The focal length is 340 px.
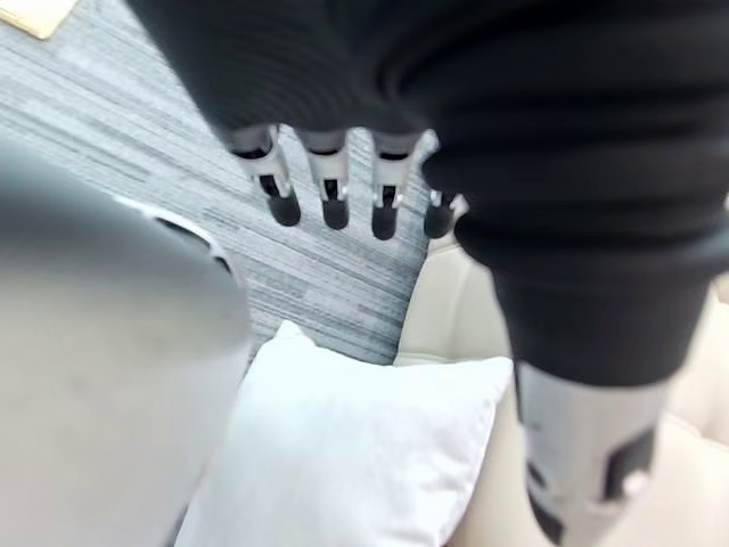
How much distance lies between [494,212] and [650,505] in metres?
0.449

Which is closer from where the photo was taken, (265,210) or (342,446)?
(342,446)

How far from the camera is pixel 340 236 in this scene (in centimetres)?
65.0

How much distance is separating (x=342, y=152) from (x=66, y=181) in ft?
0.391

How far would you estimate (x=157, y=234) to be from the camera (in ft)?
0.599

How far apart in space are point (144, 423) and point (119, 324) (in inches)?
2.50

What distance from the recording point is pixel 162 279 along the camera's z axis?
0.182 m

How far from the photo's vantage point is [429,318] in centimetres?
53.5

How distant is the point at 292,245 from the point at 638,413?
23.05 inches

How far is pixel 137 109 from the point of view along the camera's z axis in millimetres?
528

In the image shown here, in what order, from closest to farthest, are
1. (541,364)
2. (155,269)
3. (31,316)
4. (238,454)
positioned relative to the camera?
(541,364)
(31,316)
(155,269)
(238,454)

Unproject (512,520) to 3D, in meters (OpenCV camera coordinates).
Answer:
(0.126, 0.214, 0.312)

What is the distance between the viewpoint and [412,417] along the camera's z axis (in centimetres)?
32.3

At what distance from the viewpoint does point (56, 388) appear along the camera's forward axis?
0.484ft

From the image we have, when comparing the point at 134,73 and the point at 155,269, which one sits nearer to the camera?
the point at 155,269

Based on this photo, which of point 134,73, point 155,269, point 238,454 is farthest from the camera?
point 134,73

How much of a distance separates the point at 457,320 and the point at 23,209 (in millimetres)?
427

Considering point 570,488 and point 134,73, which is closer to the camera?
point 570,488

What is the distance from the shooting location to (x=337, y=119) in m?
0.079

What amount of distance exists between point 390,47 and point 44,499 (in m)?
0.228

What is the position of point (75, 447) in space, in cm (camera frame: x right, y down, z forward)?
(-13.9, 7.6, 16.0)

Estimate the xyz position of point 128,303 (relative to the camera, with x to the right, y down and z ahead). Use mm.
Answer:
(-118, 10, 166)

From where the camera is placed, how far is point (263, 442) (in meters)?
0.397
